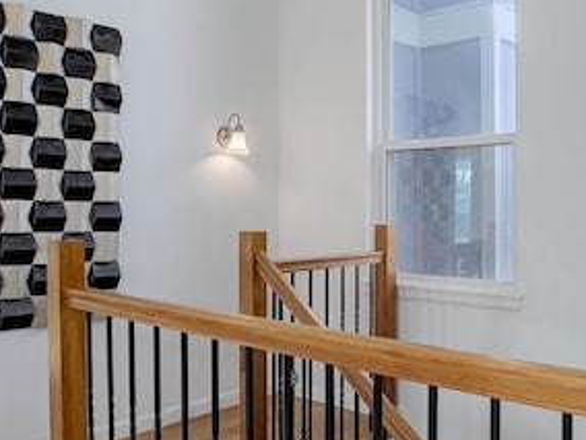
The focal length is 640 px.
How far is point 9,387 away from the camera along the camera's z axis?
2.90 metres

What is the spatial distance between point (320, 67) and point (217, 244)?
1.22m

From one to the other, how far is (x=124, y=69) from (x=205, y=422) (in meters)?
1.90

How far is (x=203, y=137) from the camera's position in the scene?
3637 mm

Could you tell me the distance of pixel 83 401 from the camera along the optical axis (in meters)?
1.92

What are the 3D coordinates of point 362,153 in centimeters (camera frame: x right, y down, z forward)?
(40, -38, 357)

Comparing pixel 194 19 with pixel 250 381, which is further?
pixel 194 19

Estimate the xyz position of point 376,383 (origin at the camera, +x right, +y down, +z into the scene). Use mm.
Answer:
(160, 306, 1198)

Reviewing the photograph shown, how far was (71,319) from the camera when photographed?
185 cm

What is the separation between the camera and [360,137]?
3.57 m

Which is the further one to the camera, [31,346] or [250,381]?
[31,346]

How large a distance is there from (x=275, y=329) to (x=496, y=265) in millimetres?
2063

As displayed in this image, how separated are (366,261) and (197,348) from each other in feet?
3.77

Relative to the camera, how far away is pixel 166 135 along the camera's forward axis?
3.47 m

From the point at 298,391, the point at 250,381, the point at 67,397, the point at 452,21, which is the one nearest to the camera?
the point at 250,381

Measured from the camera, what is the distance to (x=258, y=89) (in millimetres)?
3912

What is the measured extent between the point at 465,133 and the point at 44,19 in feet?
6.84

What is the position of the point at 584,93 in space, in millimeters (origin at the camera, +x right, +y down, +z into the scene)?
(1291, -556, 2722)

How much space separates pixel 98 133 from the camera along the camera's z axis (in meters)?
3.13

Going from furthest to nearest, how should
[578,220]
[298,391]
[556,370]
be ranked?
[298,391] → [578,220] → [556,370]

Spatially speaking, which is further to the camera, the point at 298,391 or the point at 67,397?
the point at 298,391

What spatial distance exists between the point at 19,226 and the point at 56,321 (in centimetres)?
120

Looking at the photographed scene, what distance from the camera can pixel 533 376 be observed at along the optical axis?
97cm
